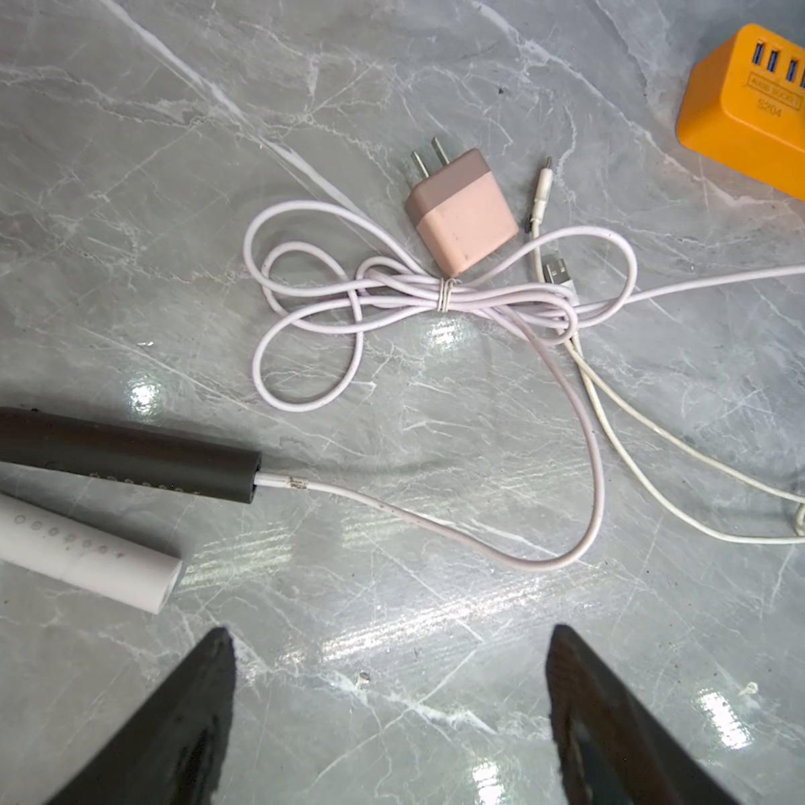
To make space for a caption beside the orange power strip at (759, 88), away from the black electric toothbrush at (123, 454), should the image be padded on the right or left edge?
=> right
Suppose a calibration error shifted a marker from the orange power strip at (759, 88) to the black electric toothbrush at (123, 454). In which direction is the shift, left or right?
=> left
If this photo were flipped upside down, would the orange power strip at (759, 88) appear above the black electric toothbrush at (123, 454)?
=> no
